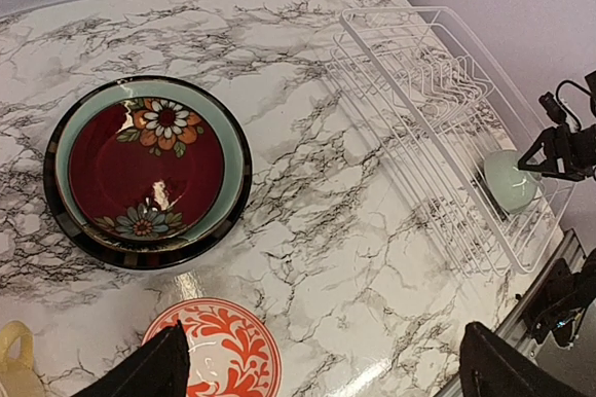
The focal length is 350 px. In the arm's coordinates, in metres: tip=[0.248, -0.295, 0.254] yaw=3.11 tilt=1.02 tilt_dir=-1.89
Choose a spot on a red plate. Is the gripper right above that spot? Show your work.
Red plate: pixel (147, 159)
Going straight down, the gripper lands at: (219, 345)
Offset right in the image: about -0.092 m
Offset up in the image: about 0.168 m
Image right, in the arm's axes = (cos(yaw), sin(yaw)) = (cos(3.11), sin(3.11)) = (-1.000, 0.032)
Image up, in the arm's axes = (-sin(yaw), cos(yaw)) = (-0.032, -1.000)
Move = offset right * image right + offset up * image up = -0.092 * (-1.000, 0.032) + 0.168 * (-0.032, -1.000) = (0.087, -0.171) m
Target = tip + move = (0.248, -0.295) + (0.087, -0.171) = (0.335, -0.466) m
Distance to move = sqrt(0.087^2 + (-0.171)^2) = 0.192 m
Lined up (within 0.02 m)? 0.192 >= 0.02, so no
